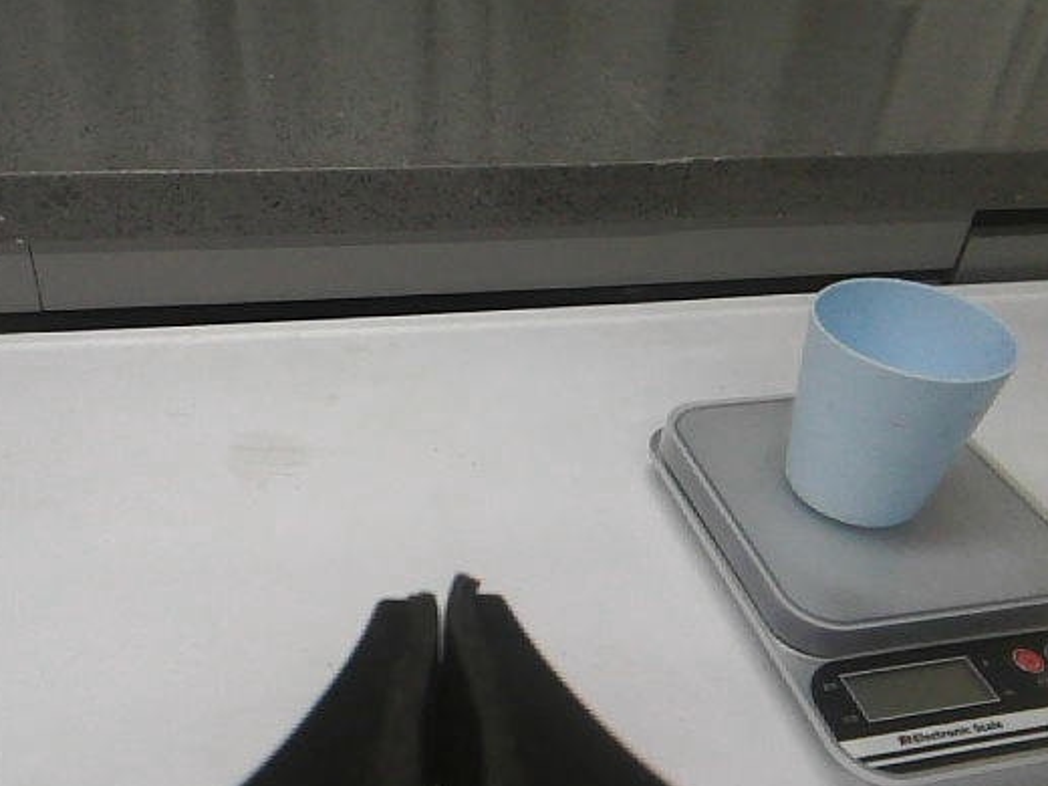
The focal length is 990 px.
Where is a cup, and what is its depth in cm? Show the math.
Location: (946, 355)
Edges: (873, 527), (924, 284)
Size in the image = sqrt((924 - 873)**2 + (527 - 284)**2) = 248 px
Real size ~ 10.1 cm
Distance from the camera = focal length * real size / size in the image = 990 * 10.1 / 248 = 40.3 cm
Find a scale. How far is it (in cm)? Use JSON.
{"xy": [924, 639], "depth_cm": 38.3}
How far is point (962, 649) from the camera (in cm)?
38.3
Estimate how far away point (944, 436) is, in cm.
37.5
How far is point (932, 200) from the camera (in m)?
0.622
